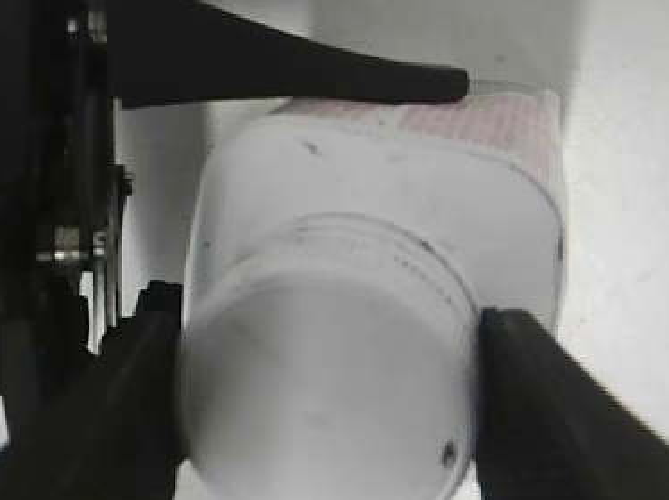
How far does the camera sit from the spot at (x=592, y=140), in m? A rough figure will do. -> Around 0.21 meters.
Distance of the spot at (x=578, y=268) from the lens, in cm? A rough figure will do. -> Around 22 centimeters.
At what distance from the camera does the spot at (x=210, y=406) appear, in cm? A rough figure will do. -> Estimated at 11 centimeters.
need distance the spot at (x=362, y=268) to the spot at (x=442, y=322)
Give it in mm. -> approx 11 millimeters
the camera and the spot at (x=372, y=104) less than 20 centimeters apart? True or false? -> True.
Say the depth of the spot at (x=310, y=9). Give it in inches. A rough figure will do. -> Depth: 8 inches.
